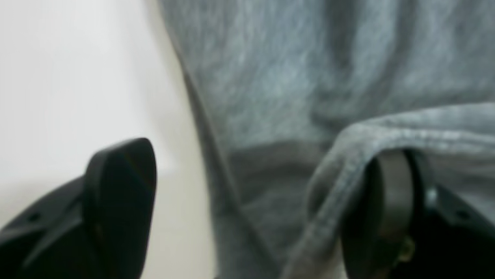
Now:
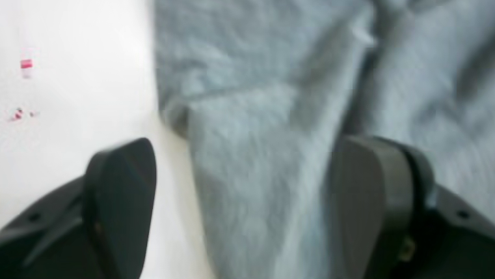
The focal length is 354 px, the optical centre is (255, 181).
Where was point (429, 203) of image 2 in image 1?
on the gripper
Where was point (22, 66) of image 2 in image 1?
out of view
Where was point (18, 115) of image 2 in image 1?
out of view
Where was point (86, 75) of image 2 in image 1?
out of view
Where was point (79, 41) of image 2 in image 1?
out of view
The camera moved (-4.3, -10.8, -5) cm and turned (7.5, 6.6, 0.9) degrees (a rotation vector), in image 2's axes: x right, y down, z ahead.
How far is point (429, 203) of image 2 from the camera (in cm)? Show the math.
In image 1: it moves with the camera, so can't triangulate
Estimated depth: about 7.6 cm
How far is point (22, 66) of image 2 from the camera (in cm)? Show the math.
In image 1: out of view, so can't triangulate
Estimated depth: about 27.4 cm
